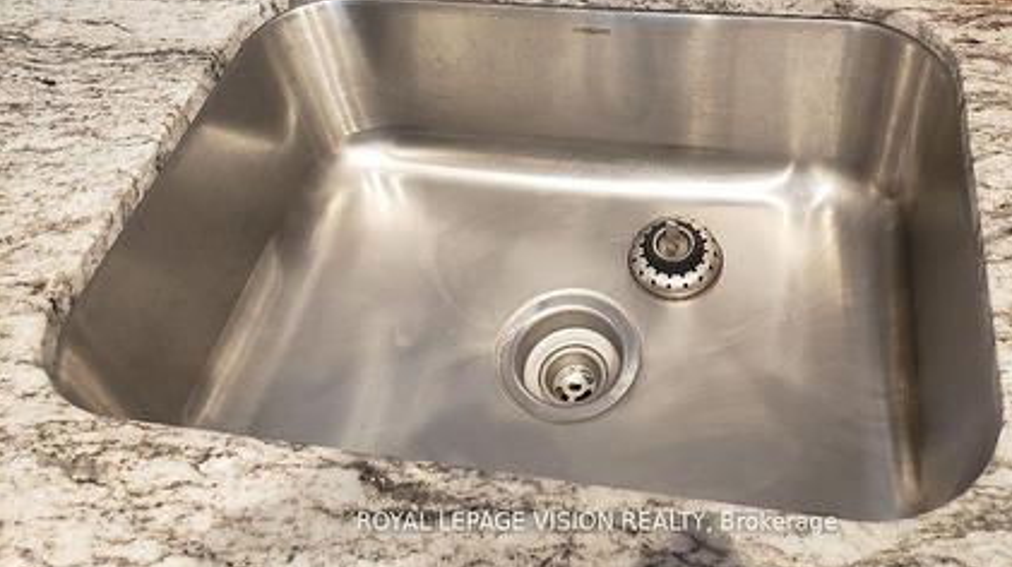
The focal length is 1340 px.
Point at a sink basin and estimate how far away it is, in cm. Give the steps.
Location: (539, 210)
Edge pixels: (121, 239), (979, 275)
Apparent span = √((979 - 121)² + (275 - 239)²) = 859 px
Physical span ≈ 65.1 cm
Distance from the camera = focal length · physical span / apparent span = 1340 · 65.1 / 859 = 101.6 cm
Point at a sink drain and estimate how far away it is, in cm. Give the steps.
Location: (568, 356)
Edge pixels: (498, 373), (638, 337)
Apparent span = √((638 - 498)² + (373 - 337)²) = 145 px
Physical span ≈ 10.8 cm
Distance from the camera = focal length · physical span / apparent span = 1340 · 10.8 / 145 = 99.8 cm
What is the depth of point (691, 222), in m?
1.043
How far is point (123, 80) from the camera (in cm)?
97.6
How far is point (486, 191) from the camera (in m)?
1.102
